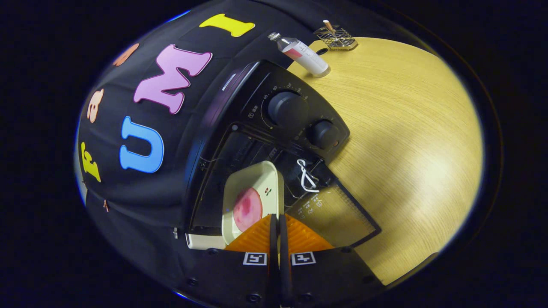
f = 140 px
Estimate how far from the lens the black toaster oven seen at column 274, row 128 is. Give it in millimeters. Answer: Somewhere near 131 millimeters.
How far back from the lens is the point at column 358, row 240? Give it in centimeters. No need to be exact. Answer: Maybe 15 centimeters.
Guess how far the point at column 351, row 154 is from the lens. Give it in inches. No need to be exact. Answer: The camera is 8 inches from the point at column 351, row 154.
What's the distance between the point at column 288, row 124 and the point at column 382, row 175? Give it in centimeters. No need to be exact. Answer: About 16 centimeters apart.
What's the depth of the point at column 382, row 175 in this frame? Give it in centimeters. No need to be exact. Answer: The depth is 16 centimeters.
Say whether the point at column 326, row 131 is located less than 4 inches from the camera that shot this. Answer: no
